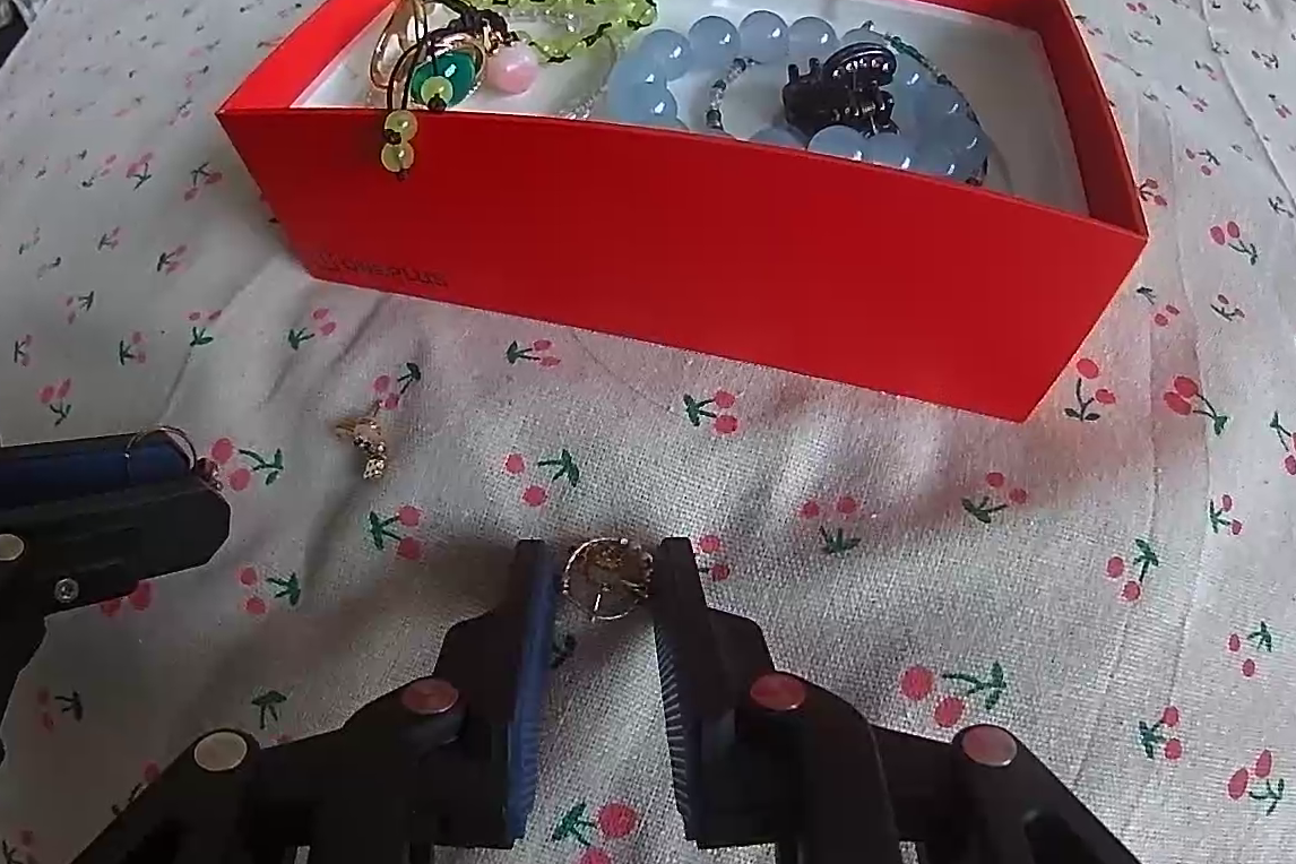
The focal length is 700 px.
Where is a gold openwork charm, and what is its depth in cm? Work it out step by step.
Location: (608, 578)
Edges: (578, 604), (639, 543)
Span in pixels = √((639 − 578)² + (604 − 543)²) = 86 px
Physical span ≈ 1.6 cm
Distance = focal length × physical span ÷ span in pixels = 700 × 1.6 ÷ 86 = 13.0 cm
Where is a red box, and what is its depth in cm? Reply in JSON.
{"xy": [742, 256], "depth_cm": 11.8}
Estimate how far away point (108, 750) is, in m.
0.104
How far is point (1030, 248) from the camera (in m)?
0.093
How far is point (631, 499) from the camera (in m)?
0.130
